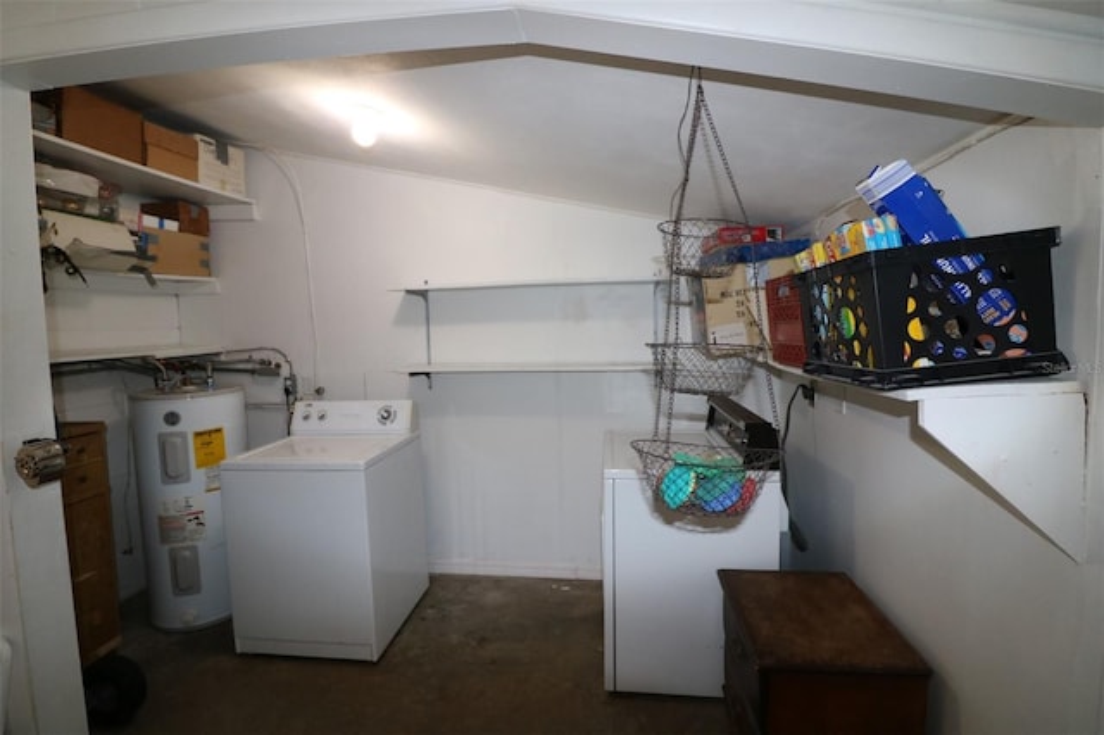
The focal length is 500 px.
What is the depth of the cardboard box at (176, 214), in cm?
268.2
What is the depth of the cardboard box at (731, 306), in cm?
186.1
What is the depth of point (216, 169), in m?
2.668
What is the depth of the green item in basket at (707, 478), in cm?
135.4
